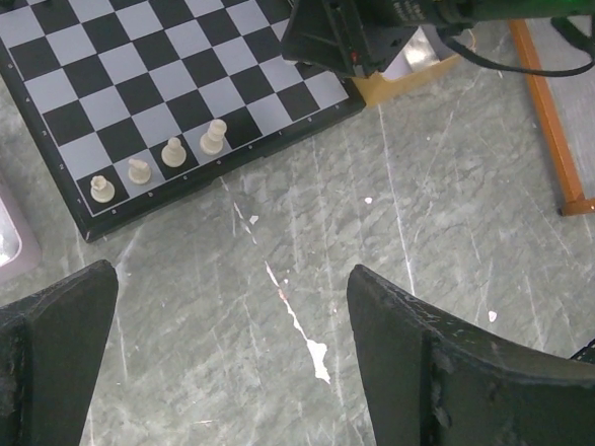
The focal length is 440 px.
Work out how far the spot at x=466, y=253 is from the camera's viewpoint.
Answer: Maybe 44.2 cm.
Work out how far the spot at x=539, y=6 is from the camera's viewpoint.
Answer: Maybe 19.8 cm.
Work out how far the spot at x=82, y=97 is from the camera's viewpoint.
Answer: Maybe 34.4 cm.
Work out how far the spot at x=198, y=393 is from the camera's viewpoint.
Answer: Maybe 34.0 cm.
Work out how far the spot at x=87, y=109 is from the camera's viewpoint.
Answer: Maybe 34.3 cm.
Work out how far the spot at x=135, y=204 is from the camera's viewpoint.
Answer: Maybe 34.0 cm.
